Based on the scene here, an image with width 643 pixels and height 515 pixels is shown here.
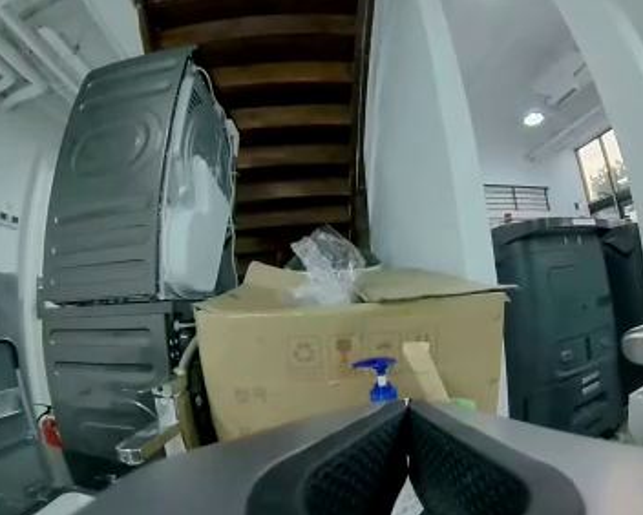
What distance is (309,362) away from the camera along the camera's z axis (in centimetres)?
41.0

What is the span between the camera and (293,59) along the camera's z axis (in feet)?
5.120

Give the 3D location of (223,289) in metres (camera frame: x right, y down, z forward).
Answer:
(-0.365, 0.116, 1.047)

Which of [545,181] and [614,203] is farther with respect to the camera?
[545,181]

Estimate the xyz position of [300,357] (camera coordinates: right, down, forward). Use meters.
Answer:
(-0.035, 0.149, 0.412)

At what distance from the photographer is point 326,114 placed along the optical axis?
5.750 ft

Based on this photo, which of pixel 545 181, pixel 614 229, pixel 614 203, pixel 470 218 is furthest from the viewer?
pixel 545 181

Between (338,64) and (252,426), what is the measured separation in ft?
6.129

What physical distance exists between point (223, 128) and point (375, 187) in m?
1.159

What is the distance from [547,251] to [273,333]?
0.892 metres

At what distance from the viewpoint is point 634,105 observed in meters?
0.557

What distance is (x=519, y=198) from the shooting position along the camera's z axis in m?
4.639

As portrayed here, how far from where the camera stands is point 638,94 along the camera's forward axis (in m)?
0.526

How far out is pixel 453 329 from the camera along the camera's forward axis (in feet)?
1.309

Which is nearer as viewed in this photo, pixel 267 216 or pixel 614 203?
pixel 267 216

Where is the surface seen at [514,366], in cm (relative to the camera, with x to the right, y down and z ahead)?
(64.3, 38.6, 75.3)

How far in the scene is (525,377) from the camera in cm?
71.1

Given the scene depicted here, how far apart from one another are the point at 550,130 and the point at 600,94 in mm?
5540

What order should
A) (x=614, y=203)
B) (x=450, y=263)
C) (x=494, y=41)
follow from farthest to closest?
(x=614, y=203), (x=494, y=41), (x=450, y=263)

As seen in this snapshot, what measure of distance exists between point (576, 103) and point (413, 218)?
5784 mm

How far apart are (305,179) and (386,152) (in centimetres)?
80.5

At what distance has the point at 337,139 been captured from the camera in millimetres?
1956

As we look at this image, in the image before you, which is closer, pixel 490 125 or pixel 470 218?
pixel 470 218
